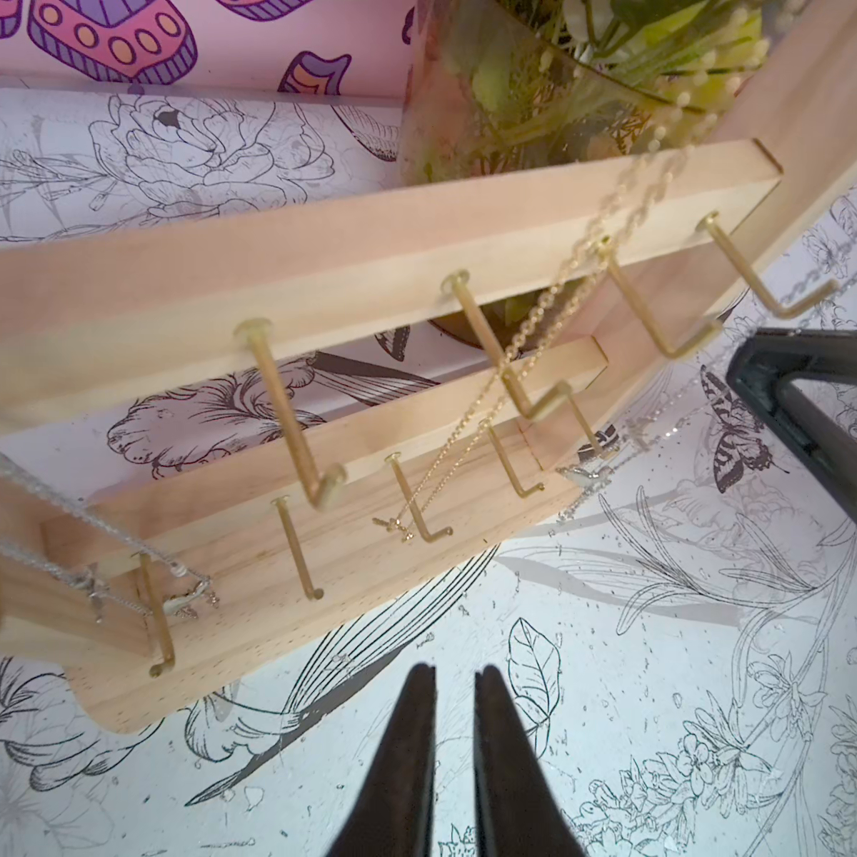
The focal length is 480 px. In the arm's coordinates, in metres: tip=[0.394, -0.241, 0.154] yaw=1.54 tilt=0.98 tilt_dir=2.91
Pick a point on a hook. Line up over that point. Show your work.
Hook: pixel (298, 448)
Going straight down, the gripper lands at: (370, 692)
Gap right in the image ≈ -0.036 m
Gap up in the image ≈ 0.032 m
Image right, in the arm's axes = (cos(yaw), sin(yaw)) = (cos(1.54), sin(1.54)) = (0.031, 1.000)
Image up, in the arm's axes = (-sin(yaw), cos(yaw)) = (-1.000, 0.031)
Move = gap right × image right + gap up × image up = -0.036 × (0.031, 1.000) + 0.032 × (-1.000, 0.031) = (-0.033, -0.035) m
New position = tip + move = (0.394, -0.241) + (-0.033, -0.035) = (0.361, -0.276) m
Length of the move = √((-0.033)² + (-0.035)²) = 0.048 m
Lined up before moving (within 0.02 m)? 0.048 ≥ 0.02, so no
